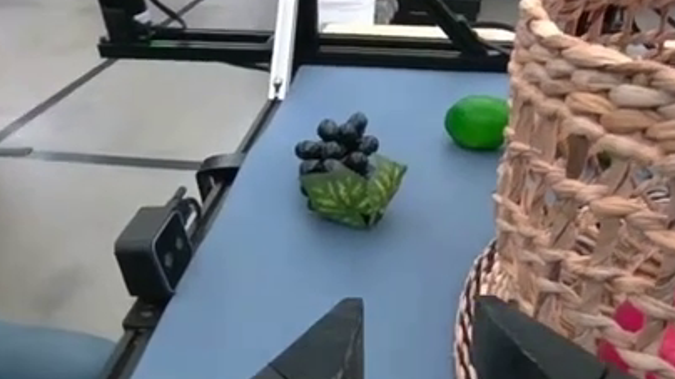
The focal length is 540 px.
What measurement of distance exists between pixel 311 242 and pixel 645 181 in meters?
0.26

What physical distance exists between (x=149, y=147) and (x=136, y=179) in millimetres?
242

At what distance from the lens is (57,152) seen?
2216 mm

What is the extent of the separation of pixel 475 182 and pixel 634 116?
1.005 ft

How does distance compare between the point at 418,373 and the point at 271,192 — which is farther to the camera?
the point at 271,192

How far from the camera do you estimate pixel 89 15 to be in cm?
374.0

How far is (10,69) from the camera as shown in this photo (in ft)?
9.75

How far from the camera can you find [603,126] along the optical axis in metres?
0.17

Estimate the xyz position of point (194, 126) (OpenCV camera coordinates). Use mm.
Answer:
(-612, -269, 2386)

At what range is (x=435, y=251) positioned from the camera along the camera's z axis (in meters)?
0.39

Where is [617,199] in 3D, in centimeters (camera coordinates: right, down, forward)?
(9.1, 0.3, 17.1)

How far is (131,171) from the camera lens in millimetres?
2084

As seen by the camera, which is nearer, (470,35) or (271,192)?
(271,192)

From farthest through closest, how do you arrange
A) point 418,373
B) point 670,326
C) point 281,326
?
point 281,326 > point 418,373 > point 670,326

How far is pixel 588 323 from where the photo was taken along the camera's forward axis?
187 millimetres

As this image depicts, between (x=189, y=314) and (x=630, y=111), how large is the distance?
0.28 meters

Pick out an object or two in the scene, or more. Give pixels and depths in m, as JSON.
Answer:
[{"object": "basket wall", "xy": [630, 172], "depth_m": 0.166}]

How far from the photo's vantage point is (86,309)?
1.48 metres
